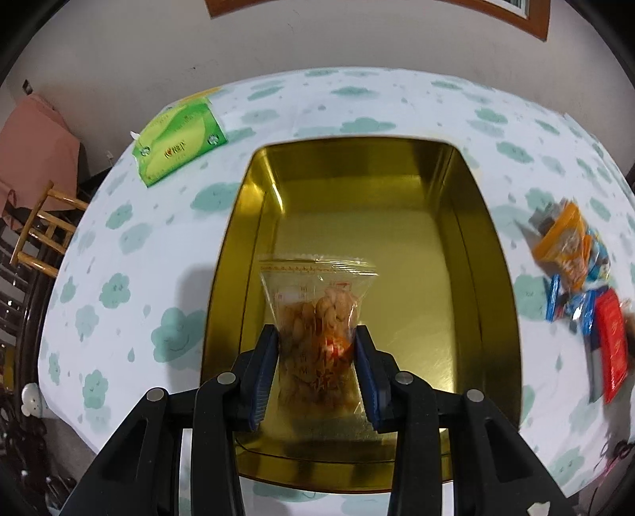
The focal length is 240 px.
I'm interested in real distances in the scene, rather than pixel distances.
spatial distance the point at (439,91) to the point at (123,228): 0.540 meters
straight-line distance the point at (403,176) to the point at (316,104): 0.201 meters
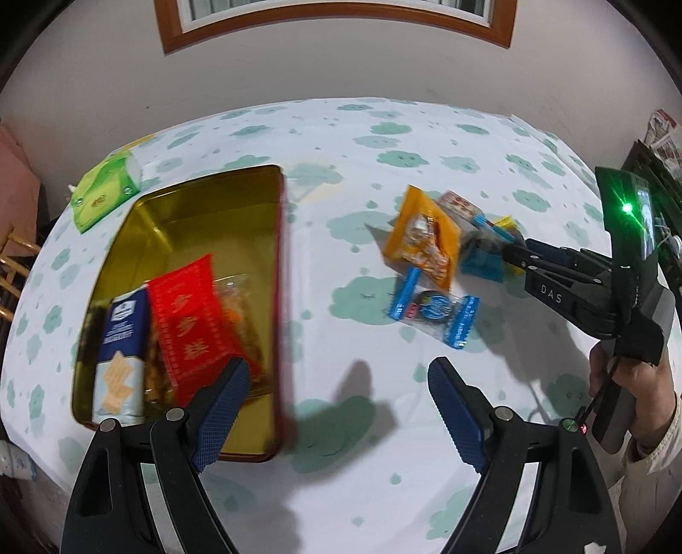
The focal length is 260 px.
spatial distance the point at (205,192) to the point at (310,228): 0.118 meters
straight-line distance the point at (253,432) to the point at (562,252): 0.293 meters
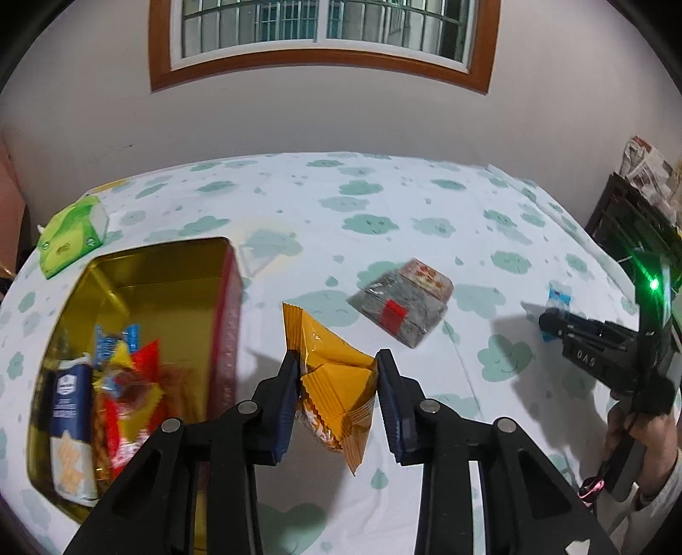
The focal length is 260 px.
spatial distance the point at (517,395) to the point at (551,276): 0.211 meters
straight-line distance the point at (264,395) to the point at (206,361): 0.129 meters
